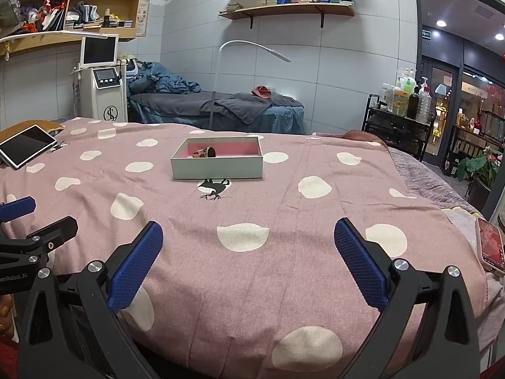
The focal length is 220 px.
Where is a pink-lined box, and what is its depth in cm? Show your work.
Pixel: (238, 158)
Edges: (170, 158), (262, 157)
Size in the image = sqrt((262 - 170)^2 + (158 - 157)^2) = 92 px
Actual size ≈ 19.4 cm
Depth = focal length * actual size / size in the image = 220 * 19.4 / 92 = 46.4 cm
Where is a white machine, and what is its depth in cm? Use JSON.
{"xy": [100, 76], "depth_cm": 126.0}
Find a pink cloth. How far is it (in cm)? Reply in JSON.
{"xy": [248, 267], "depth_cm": 22.3}
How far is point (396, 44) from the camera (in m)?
1.04
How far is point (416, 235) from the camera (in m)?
0.23
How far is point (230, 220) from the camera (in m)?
0.31
